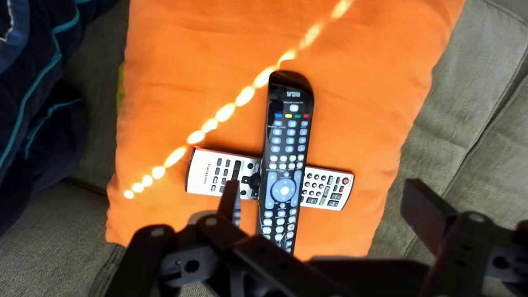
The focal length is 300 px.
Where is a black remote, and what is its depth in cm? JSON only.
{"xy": [288, 136], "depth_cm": 27.5}
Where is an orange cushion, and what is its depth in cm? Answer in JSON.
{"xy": [185, 83], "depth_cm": 29.8}
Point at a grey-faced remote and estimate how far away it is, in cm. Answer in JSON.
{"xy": [219, 169], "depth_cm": 31.1}
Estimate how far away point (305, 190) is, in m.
0.341
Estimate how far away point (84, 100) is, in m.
0.486
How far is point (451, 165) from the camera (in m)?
0.577
